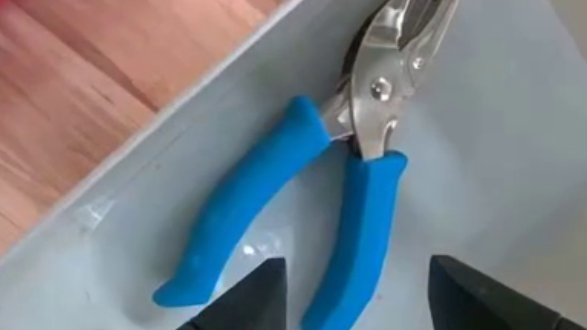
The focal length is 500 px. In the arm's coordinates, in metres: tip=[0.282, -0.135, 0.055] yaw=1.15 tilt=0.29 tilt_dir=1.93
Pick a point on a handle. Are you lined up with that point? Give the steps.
Handle: pixel (347, 287)
Going straight down, the gripper lands at: (310, 216)
Error right in the image: about 0.010 m
Error up in the image: about -0.022 m
Image right, in the arm's axes = (cos(yaw), sin(yaw)) = (cos(1.15), sin(1.15)) = (0.408, 0.913)
Image up, in the arm's axes = (-sin(yaw), cos(yaw)) = (-0.913, 0.408)
Move = error right * image right + error up * image up = 0.010 * (0.408, 0.913) + (-0.022) * (-0.913, 0.408) = (0.024, 0.000) m
New position = tip + move = (0.282, -0.135) + (0.024, 0.000) = (0.306, -0.135) m
Length of the move = sqrt(0.024^2 + 0.000^2) = 0.024 m
Lined up (within 0.02 m)? 0.024 >= 0.02, so no
